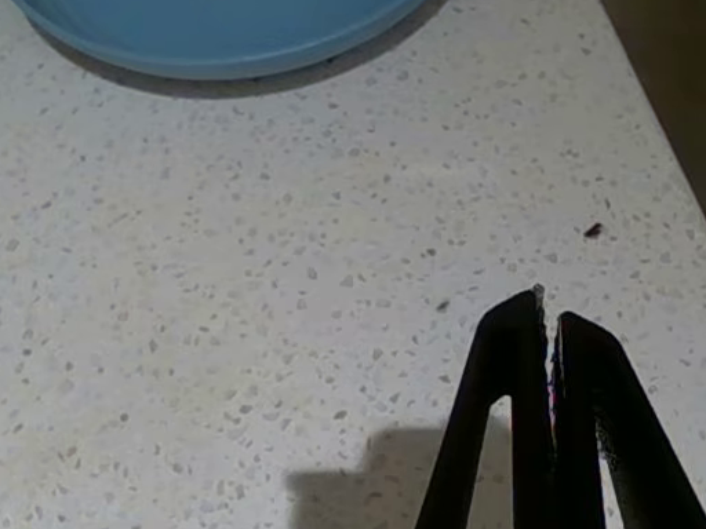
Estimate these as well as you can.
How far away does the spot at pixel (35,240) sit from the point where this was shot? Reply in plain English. The spot at pixel (35,240) appears at a camera distance of 0.314 meters.
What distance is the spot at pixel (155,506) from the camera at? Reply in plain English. From where the picture was taken, the spot at pixel (155,506) is about 0.257 meters away.
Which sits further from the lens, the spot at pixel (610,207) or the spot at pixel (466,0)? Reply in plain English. Between the spot at pixel (466,0) and the spot at pixel (610,207), the object deeper in the scene is the spot at pixel (466,0).
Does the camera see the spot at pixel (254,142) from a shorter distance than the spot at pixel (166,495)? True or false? False.
